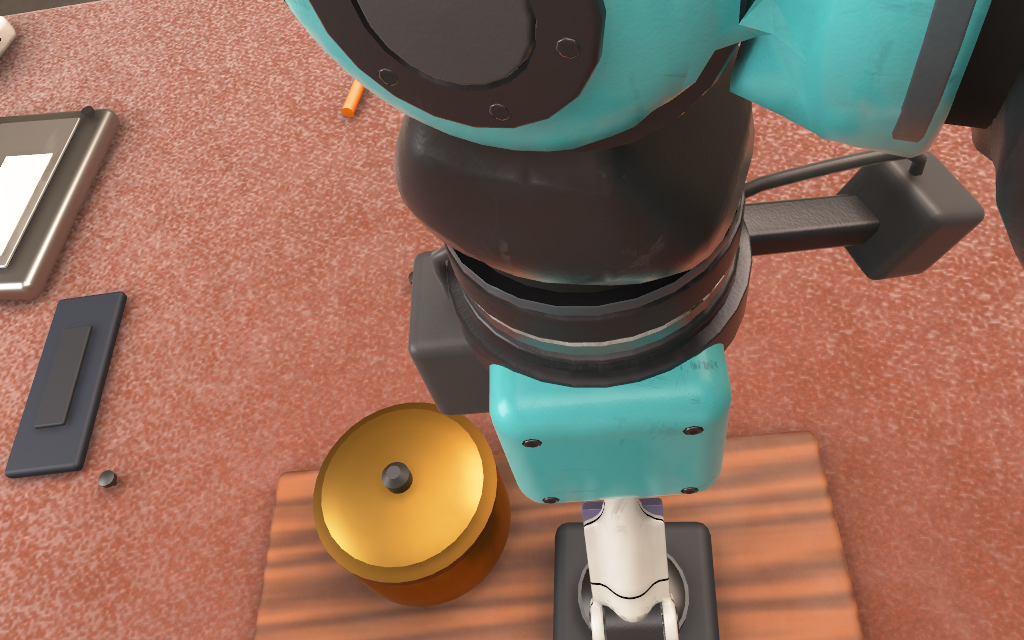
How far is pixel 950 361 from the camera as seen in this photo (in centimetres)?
54.1

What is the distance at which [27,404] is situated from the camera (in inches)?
24.91

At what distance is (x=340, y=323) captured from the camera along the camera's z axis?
63.9cm

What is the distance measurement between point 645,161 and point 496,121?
0.095 ft

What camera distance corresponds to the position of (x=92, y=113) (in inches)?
31.09

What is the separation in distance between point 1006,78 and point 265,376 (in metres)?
0.59

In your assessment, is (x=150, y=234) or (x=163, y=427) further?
(x=150, y=234)

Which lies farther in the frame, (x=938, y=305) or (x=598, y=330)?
(x=938, y=305)

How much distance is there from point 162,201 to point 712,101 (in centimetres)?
70.6

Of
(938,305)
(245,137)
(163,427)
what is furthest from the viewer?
(245,137)

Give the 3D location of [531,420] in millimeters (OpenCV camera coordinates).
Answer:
(4, 21, 171)

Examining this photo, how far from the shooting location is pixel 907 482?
1.649 feet

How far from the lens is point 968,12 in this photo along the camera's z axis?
0.07 meters

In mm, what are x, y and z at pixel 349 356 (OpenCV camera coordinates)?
(-124, 28, 621)

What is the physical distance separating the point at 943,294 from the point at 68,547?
636mm

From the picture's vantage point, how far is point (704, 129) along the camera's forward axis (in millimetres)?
139

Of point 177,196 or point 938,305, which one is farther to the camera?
point 177,196

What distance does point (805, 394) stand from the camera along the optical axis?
1.788ft

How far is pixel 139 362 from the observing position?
0.65 metres

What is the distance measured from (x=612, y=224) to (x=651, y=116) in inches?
0.89

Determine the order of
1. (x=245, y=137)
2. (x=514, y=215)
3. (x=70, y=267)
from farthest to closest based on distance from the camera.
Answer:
(x=245, y=137)
(x=70, y=267)
(x=514, y=215)

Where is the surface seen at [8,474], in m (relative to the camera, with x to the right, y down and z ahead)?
(-0.371, 0.114, 0.602)

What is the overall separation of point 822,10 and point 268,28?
0.88 meters
